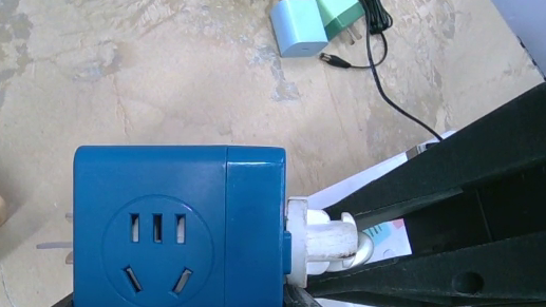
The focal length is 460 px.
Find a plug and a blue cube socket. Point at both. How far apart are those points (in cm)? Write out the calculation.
Plug: at (341, 10), depth: about 41.6 cm
Blue cube socket: at (179, 247), depth: about 12.0 cm
Difference in the image plane: about 23.8 cm
Depth difference = 41.6 - 12.0 = 29.6 cm
Distance = sqrt(difference in the image plane^2 + depth difference^2) = sqrt(23.8^2 + 29.6^2) = 38.0 cm
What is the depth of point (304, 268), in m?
0.141
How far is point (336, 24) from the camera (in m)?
0.419
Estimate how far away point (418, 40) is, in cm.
49.8
